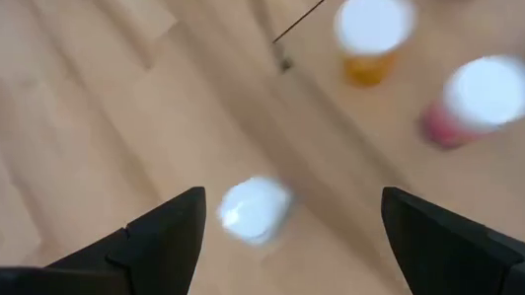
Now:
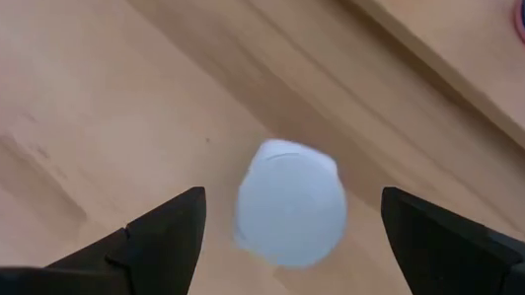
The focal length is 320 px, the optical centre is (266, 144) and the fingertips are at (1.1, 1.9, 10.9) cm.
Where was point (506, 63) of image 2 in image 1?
[415, 153]
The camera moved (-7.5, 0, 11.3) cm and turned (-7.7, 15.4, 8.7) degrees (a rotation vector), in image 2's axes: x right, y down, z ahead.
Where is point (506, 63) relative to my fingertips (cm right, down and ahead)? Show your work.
In image 1: (415, 153)
Lens distortion: small
Corrected for the turn = (415, 153) rotated by (7.7, -15.4, -8.7) degrees = (318, 96)
Parallax in x = 318 - 506 = -188 px
Pixels from centre = 318 - 266 = 52 px
Depth = (focal length * move right - pixels from centre * move ahead) / parallax = (320 * (-7.5) - 52 * 11.3) / (-188) = (-2400 - 587.6) / (-188) = -2987.6 / (-188) = 15.9 cm
Right of the camera: about 12.1 cm
Down from the camera: about -4.1 cm
From the fingertips = (right, down, depth) - fingertips = (12.1, -4.1, 15.9) - (1.1, 1.9, 10.9) = (11.0, -6.0, 5.0) cm
Between the fingers? no
